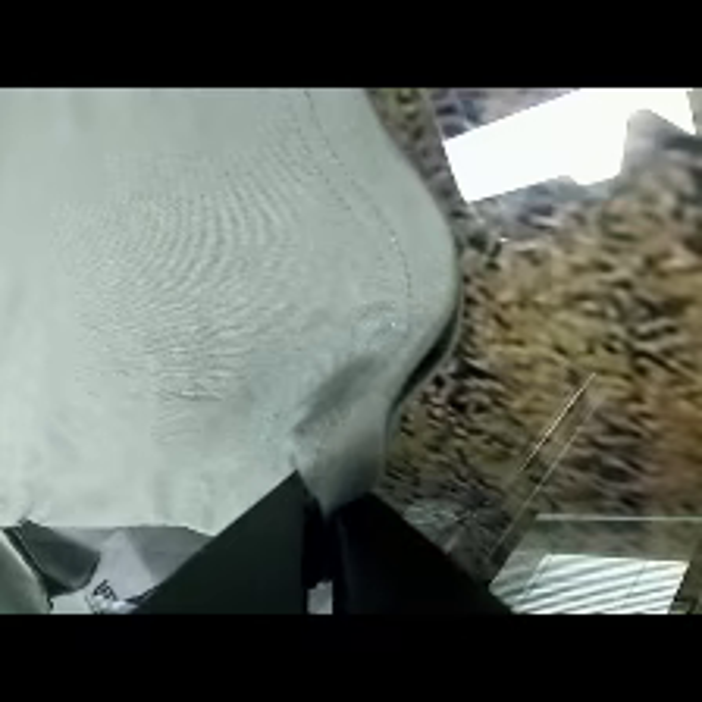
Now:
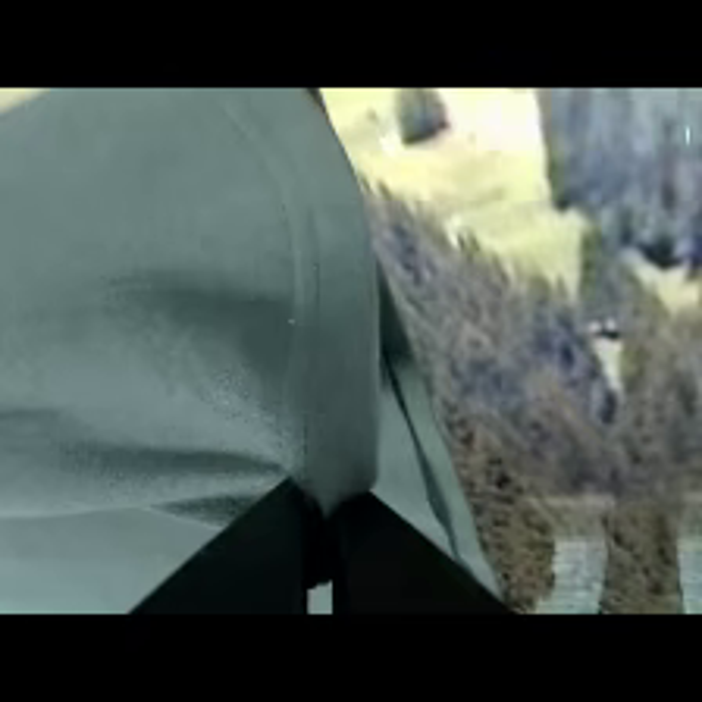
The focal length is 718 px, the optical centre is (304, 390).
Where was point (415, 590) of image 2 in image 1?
on the gripper
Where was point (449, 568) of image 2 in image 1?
on the gripper
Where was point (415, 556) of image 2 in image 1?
on the gripper
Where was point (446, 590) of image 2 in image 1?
on the gripper
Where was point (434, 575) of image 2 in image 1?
on the gripper
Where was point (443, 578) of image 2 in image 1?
on the gripper
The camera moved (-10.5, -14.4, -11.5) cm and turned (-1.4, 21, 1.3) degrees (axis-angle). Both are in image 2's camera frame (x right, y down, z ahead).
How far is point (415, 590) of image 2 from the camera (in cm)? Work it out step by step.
In image 1: it moves with the camera, so can't triangulate
Estimated depth ~ 13.1 cm
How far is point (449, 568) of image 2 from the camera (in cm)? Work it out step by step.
In image 1: it moves with the camera, so can't triangulate
Estimated depth ~ 13.7 cm
